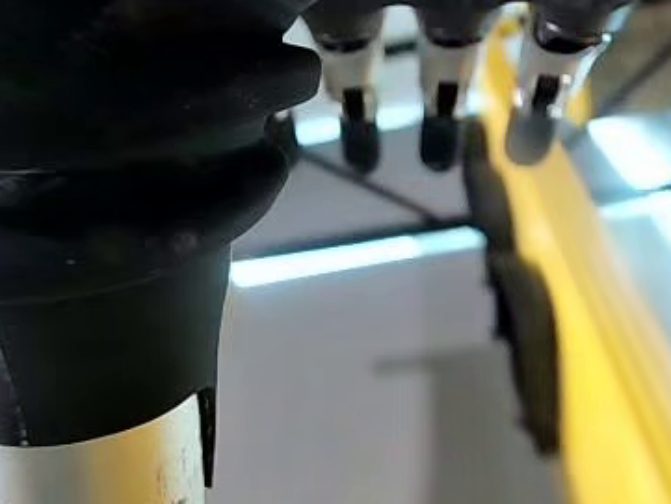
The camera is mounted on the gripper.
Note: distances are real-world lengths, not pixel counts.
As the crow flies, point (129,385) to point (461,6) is 3 in.
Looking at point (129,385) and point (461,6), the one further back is point (461,6).
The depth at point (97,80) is 2 in.
